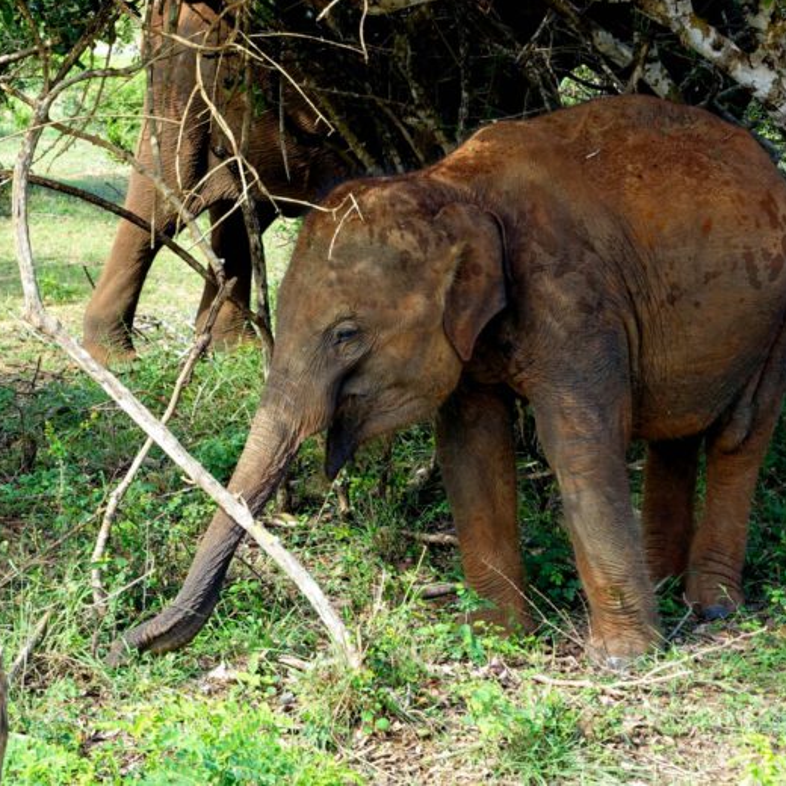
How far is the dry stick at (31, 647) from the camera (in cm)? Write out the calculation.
Edges: (50, 608), (10, 680)
Physical span: about 26.9 cm
Apparent span = sqrt((50 - 10)^2 + (680 - 608)^2) = 82 px
Focal length: about 1600 px
Distance = focal length * physical span / apparent span = 1600 * 26.9 / 82 = 524.9 cm
